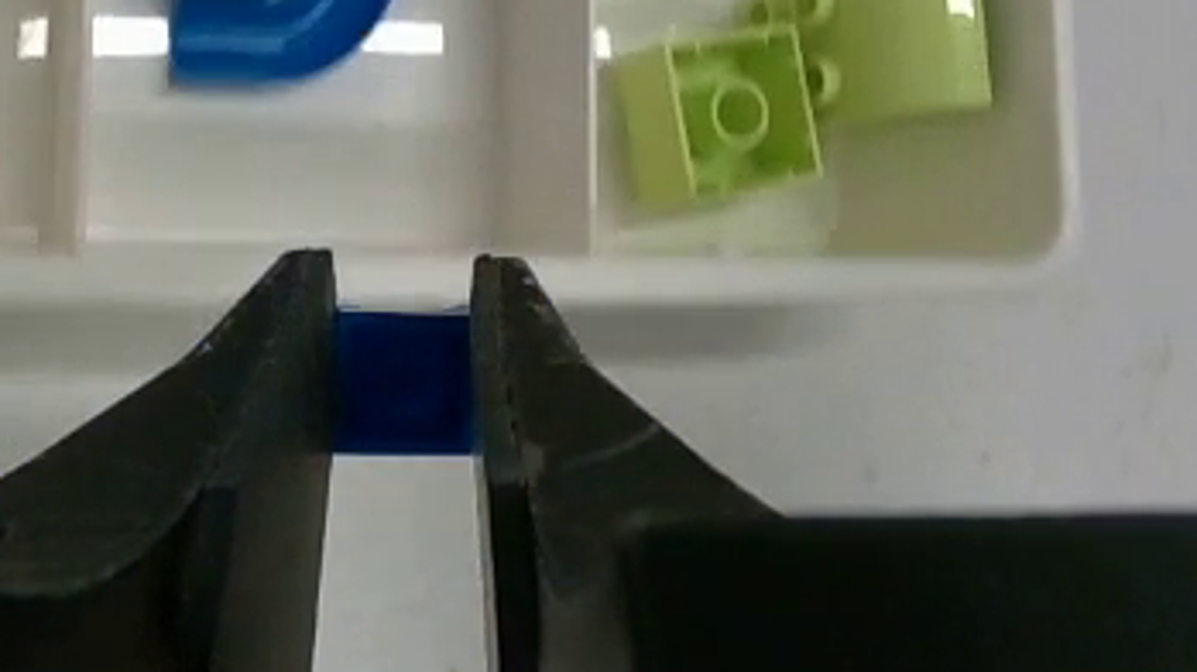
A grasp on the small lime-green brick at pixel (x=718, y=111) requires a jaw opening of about 0.037 m.
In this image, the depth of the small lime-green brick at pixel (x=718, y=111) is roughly 0.270 m.
